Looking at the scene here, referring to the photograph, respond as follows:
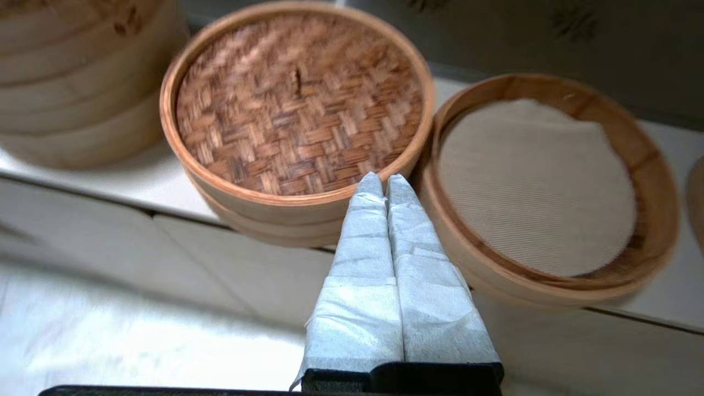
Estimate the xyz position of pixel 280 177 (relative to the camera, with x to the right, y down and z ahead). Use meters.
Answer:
(-0.064, -0.024, 0.318)

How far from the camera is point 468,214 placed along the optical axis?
37.8 centimetres

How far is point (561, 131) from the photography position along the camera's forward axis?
0.429 metres

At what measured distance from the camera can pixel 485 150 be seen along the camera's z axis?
1.361ft

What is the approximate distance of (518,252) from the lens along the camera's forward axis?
1.181 feet

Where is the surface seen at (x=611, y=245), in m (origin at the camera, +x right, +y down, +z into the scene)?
(0.268, 0.042, 0.368)

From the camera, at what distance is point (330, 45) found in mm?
384

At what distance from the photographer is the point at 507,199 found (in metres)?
0.388

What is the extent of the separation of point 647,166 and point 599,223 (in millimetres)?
88

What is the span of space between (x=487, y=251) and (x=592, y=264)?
0.408ft

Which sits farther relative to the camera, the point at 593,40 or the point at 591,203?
the point at 593,40

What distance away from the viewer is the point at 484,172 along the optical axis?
1.318 feet

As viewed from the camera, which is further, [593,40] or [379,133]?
[593,40]

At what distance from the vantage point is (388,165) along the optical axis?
330 millimetres

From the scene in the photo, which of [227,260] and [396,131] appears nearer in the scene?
[396,131]

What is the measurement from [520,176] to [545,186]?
29 millimetres

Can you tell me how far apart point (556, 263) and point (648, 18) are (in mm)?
485

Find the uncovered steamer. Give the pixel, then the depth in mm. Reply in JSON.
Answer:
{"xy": [658, 182], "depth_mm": 378}
